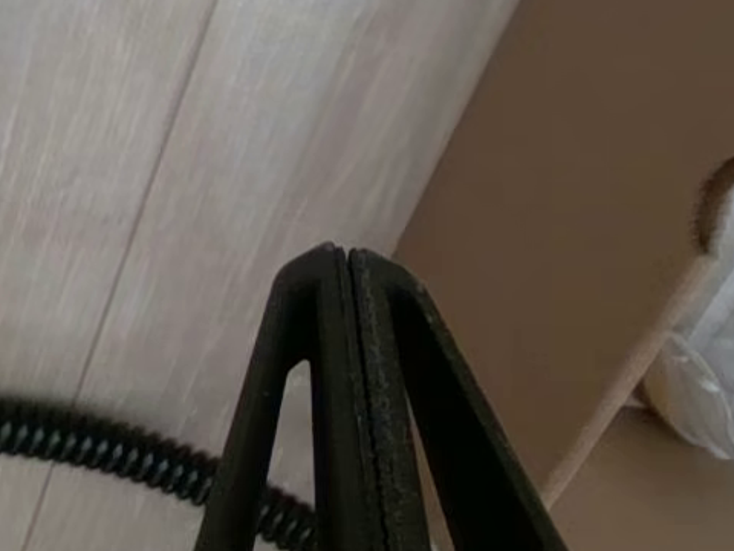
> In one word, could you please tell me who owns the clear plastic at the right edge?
Unknown
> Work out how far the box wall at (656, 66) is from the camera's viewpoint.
0.297 m
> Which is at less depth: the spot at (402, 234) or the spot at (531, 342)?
The spot at (531, 342)
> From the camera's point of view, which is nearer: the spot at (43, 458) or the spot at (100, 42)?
The spot at (100, 42)
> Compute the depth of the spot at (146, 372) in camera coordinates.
0.379 m
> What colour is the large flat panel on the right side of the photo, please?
Brown
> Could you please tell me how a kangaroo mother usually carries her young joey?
A kangaroo mother usually carries her young joey in a pouch on her belly.
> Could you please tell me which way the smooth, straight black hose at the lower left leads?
The black hose at the lower left is actually ridged and curved, and it leads rightward behind the gripper.
